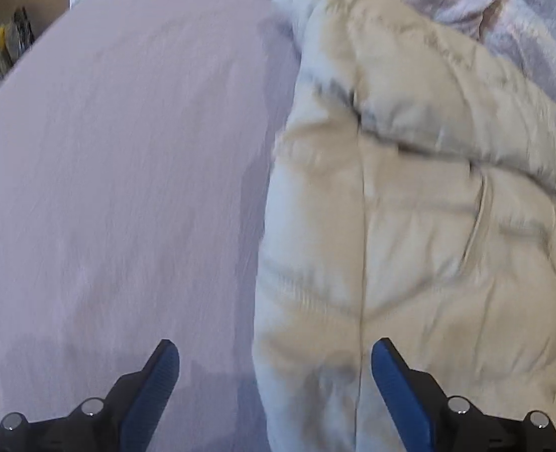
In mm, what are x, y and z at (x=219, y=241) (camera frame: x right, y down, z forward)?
(-33, 9, 175)

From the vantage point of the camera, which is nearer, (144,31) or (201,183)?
(201,183)

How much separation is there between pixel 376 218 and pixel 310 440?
0.114 metres

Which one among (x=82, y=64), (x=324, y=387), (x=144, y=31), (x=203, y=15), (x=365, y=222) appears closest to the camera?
(x=324, y=387)

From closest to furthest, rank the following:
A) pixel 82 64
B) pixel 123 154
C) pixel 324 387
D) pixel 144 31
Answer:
1. pixel 324 387
2. pixel 123 154
3. pixel 82 64
4. pixel 144 31

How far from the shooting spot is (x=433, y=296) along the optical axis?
139mm

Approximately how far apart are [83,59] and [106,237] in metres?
0.193

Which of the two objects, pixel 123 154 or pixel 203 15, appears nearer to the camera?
pixel 123 154

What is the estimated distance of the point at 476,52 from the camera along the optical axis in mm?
239

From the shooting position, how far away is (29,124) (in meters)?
0.181

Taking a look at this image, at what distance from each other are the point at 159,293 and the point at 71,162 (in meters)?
0.115

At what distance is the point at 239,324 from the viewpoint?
0.159m

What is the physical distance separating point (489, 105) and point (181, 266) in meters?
0.277

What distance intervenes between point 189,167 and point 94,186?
64mm

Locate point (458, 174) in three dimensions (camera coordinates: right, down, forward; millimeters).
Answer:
(122, -39, 183)

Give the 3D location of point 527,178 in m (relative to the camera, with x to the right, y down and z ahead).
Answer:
(0.240, -0.056, 0.224)

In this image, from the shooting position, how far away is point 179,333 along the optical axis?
151 mm

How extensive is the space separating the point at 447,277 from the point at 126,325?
17.3 centimetres

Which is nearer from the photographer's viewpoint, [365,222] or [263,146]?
[365,222]

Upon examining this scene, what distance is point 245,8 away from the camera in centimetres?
28.5

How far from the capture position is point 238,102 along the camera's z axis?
220 millimetres

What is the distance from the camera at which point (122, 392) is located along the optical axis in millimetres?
71

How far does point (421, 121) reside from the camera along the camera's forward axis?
0.188m
